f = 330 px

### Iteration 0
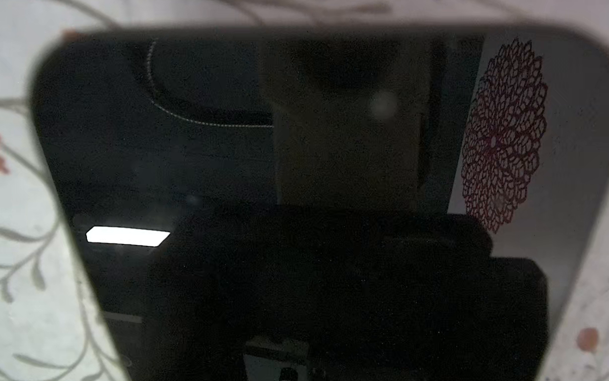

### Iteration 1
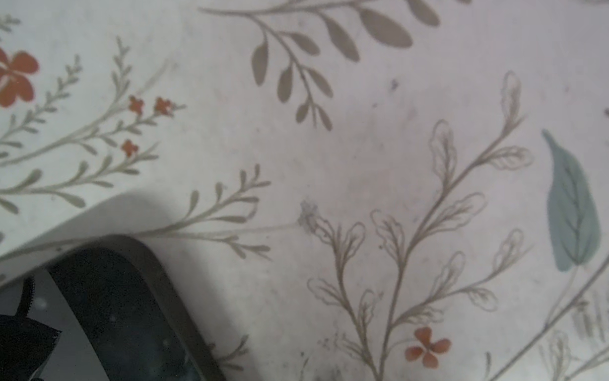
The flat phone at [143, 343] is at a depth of 84 mm.
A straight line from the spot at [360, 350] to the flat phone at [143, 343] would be 57 mm long.
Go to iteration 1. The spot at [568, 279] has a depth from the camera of 85 mm.
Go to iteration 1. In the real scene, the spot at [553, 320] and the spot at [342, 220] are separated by 65 mm, point to point.
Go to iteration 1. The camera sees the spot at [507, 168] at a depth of 83 mm.
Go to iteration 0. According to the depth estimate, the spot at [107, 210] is 75 mm from the camera.
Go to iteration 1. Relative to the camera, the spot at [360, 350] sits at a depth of 91 mm.
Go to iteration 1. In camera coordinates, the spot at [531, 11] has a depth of 79 mm.
